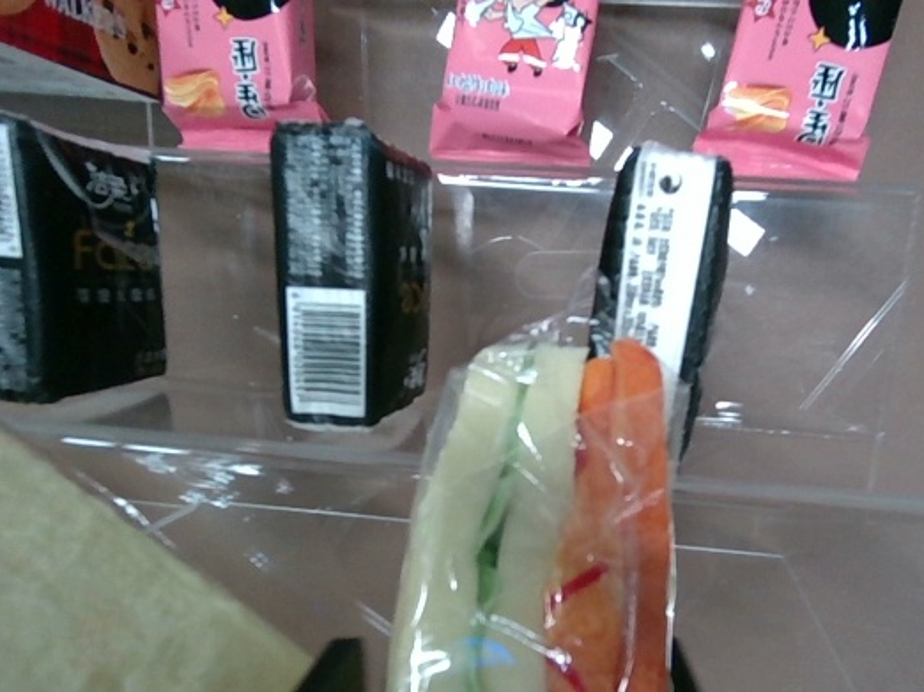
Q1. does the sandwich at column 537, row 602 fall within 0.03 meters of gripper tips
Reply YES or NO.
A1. NO

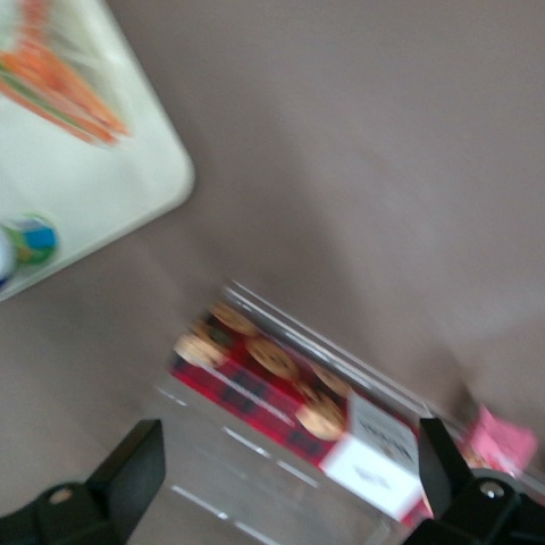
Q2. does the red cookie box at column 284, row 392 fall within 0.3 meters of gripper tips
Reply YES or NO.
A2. YES

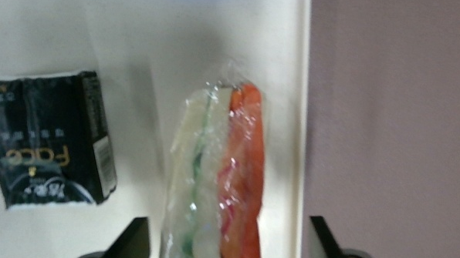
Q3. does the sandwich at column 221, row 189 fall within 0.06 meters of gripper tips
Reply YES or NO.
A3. YES

